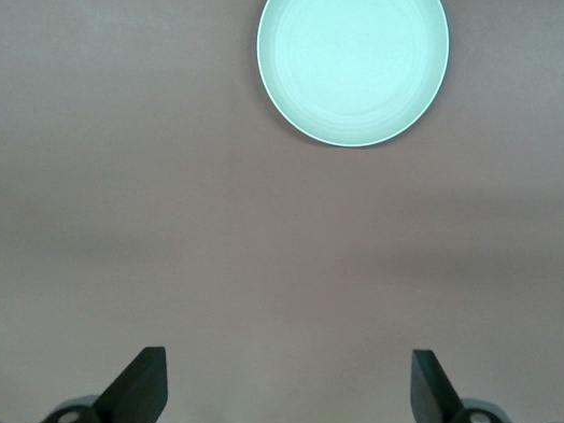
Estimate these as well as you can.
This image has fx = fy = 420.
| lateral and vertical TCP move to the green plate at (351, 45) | 0.052m to the right / 0.215m up |
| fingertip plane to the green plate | 0.369m |
